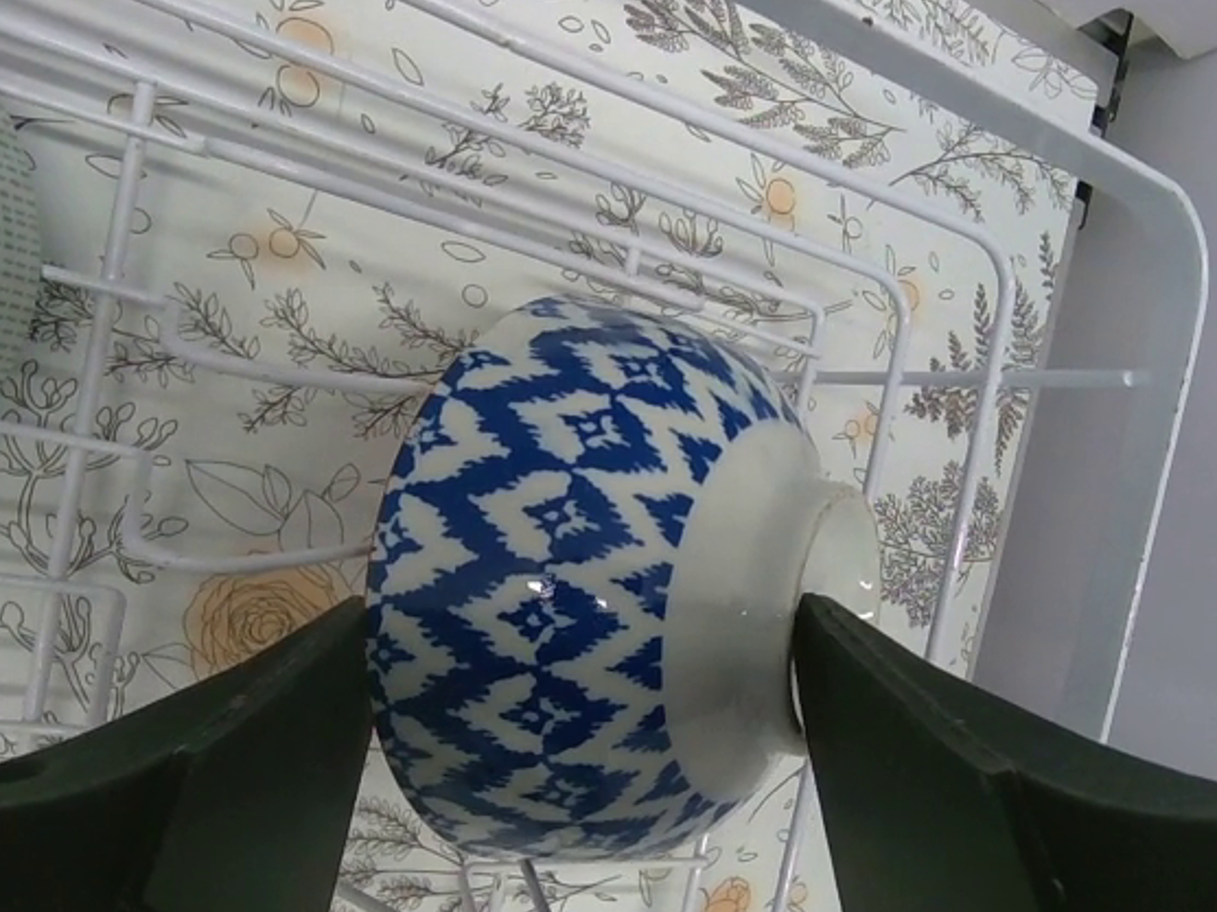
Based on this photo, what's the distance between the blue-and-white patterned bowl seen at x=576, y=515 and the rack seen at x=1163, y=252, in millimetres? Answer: 131 mm
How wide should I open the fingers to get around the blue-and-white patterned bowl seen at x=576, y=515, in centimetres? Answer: 7.1 cm
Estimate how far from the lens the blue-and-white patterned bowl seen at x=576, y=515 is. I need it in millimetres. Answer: 127 mm
